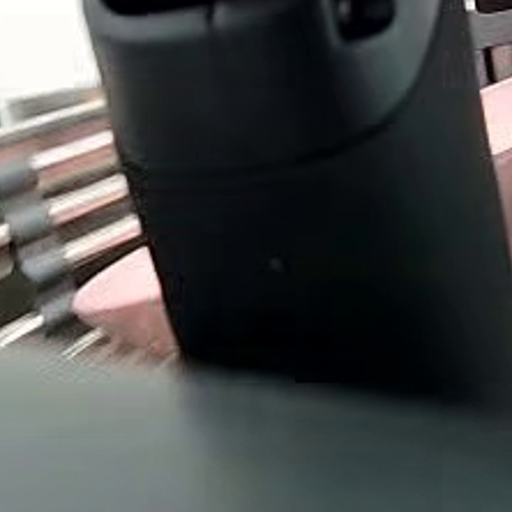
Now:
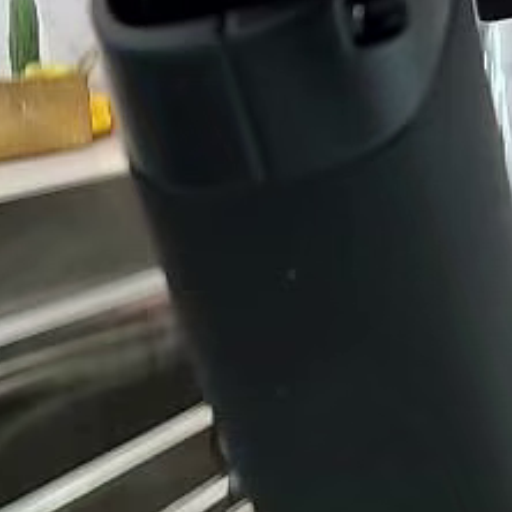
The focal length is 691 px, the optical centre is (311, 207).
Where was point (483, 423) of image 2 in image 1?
on the gripper
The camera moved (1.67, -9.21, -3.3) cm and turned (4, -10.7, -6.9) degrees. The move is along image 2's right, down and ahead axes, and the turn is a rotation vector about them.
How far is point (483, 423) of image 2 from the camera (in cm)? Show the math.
Match in image 1: it moves with the camera, so can't triangulate
Depth by eye ≈ 6.0 cm
